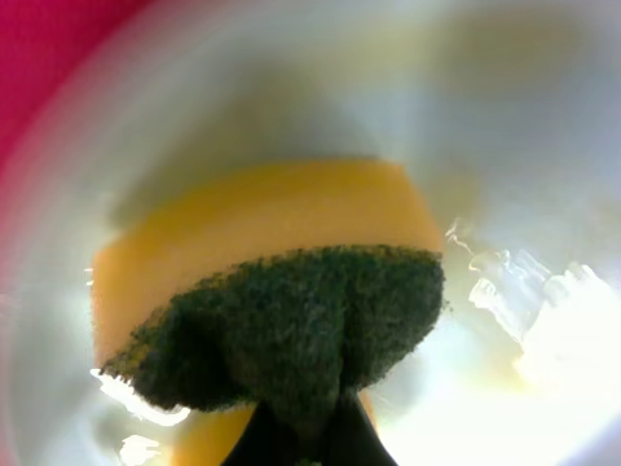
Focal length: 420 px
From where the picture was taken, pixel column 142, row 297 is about 8.3 cm away.
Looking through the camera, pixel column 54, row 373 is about 9.4 cm away.
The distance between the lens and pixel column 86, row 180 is 7.6 cm.
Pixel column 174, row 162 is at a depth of 7.8 cm.
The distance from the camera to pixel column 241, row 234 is 8.0 cm.
